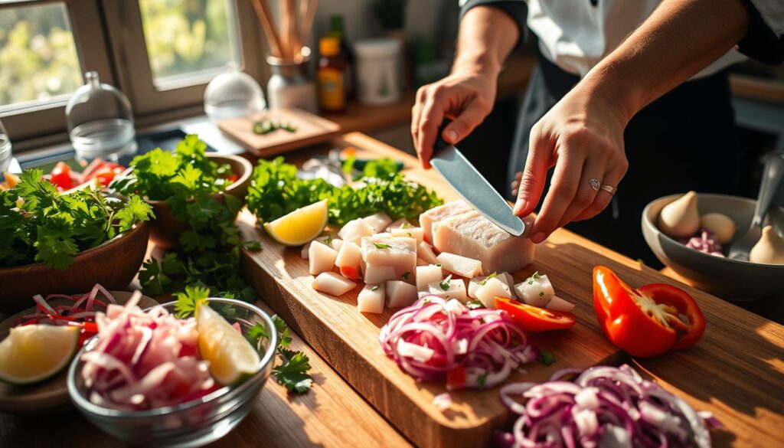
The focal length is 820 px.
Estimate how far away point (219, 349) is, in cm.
60.2
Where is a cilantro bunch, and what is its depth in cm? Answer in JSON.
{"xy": [343, 201], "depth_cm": 87.6}
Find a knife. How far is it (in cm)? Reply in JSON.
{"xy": [475, 188], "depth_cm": 82.5}
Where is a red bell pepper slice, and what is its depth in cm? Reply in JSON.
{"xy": [645, 315], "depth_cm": 66.5}
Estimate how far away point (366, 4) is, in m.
1.502
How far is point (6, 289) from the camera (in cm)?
68.9
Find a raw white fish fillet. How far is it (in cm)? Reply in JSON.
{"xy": [483, 243], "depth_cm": 77.0}
